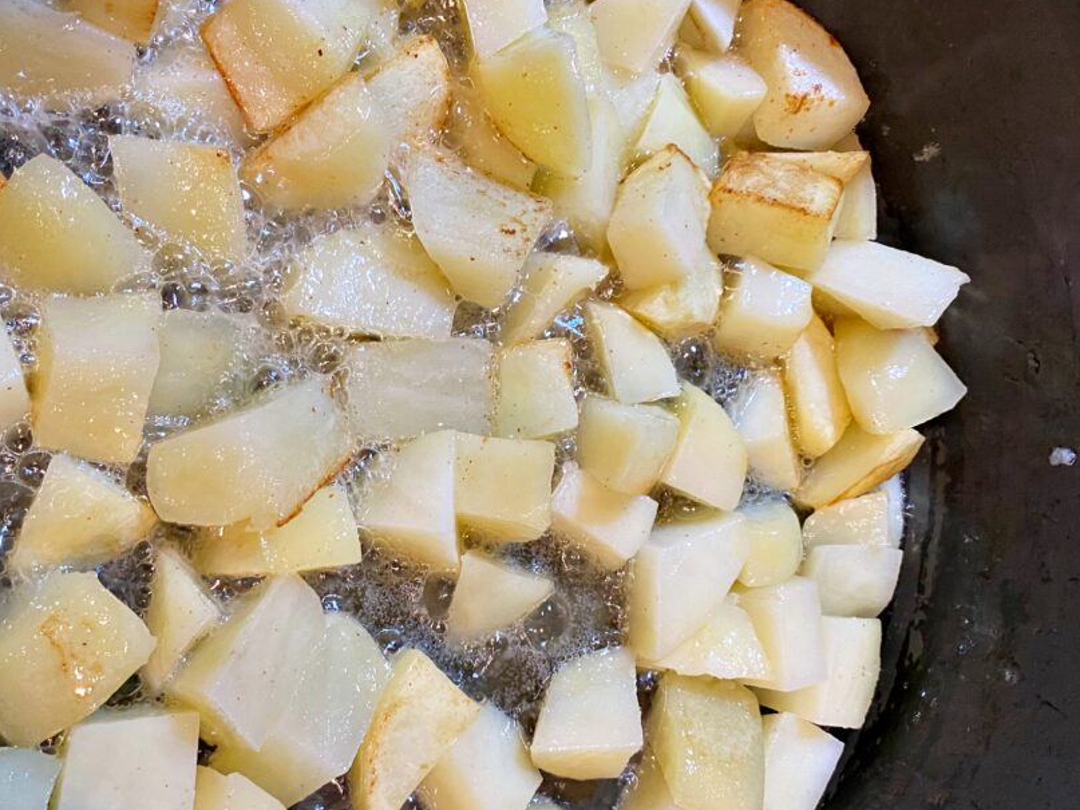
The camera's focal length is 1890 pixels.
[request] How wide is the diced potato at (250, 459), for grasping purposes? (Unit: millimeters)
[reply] It's about 22 millimeters across.
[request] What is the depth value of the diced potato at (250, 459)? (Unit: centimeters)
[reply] Close to 34.4 centimeters.
